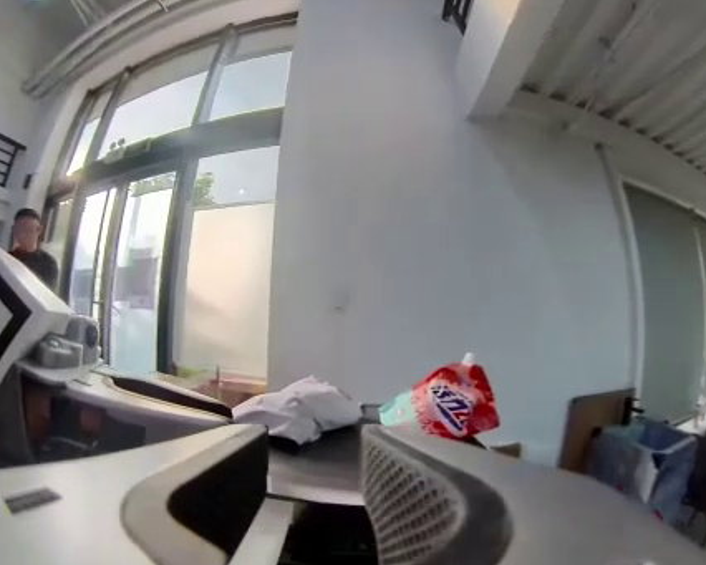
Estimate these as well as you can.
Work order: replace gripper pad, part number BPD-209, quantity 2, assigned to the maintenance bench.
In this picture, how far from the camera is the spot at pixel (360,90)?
About 4.9 feet.
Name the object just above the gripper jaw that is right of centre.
It is a red pouch with a white spout and a logo on its front, which looks like a detergent refill.
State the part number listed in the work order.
BPD-209
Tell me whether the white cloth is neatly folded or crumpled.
The white cloth is crumpled.
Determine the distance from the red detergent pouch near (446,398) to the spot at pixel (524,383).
About 3.3 feet.
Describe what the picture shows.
A robot gripper's two jaws point toward a crumpled white cloth and a red pouch in a bright room with tall windows, a plain pale wall and a person standing at the far left.
